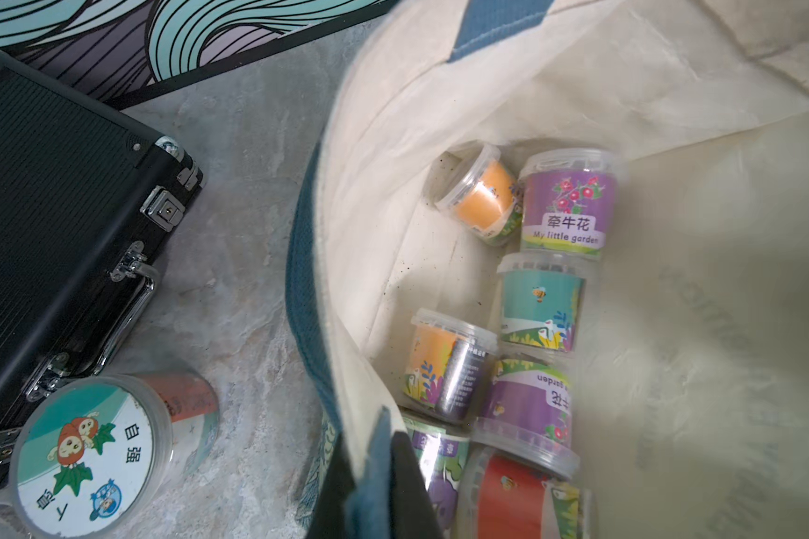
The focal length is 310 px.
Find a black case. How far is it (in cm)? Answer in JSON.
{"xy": [61, 189], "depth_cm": 24.9}
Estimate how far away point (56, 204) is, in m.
0.25
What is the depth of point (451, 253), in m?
0.29
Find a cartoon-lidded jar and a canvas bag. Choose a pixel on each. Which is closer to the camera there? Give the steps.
Cartoon-lidded jar: at (117, 436), depth ≈ 18.1 cm
Canvas bag: at (675, 73), depth ≈ 15.5 cm
Comparison: 15.5 < 18.1
Closer to the camera: canvas bag
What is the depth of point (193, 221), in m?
0.30
